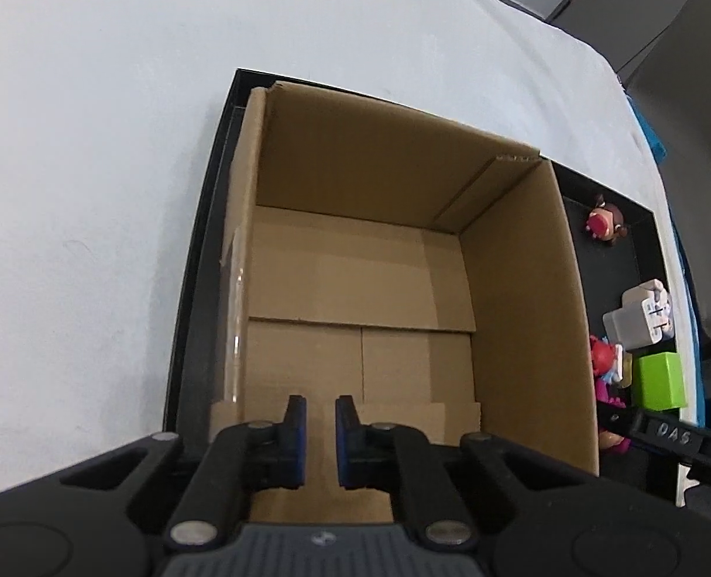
The straight-line distance between point (x=657, y=348) and the white cloth-covered table near (x=34, y=147) is 52.8 cm.
Between point (x=69, y=387) and the white cloth-covered table near (x=34, y=147), the greater distance from the camera belongs to the white cloth-covered table near (x=34, y=147).
The straight-line distance between point (x=449, y=502) and point (x=69, y=387) is 19.9 cm.
Between point (x=610, y=61) and point (x=564, y=408), the lens is nearest to point (x=564, y=408).
